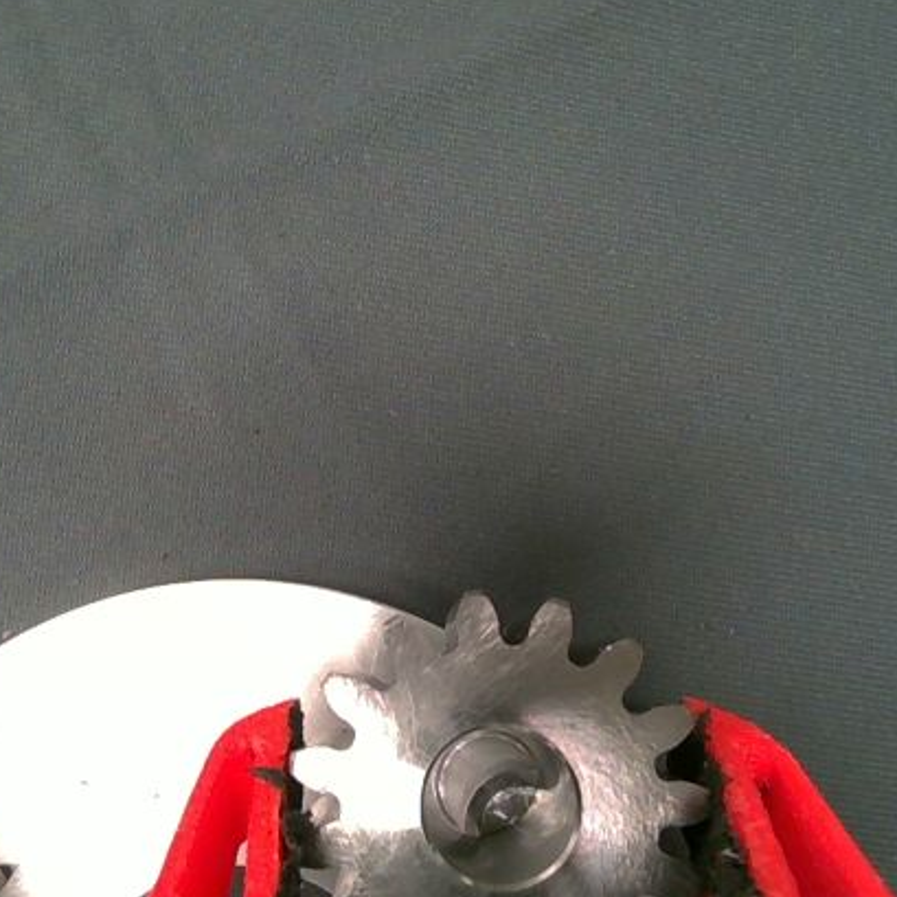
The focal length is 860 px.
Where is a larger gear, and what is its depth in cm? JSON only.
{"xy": [498, 788], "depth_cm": 8.2}
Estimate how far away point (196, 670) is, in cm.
13.4
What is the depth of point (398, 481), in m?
0.14
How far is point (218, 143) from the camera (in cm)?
14.5
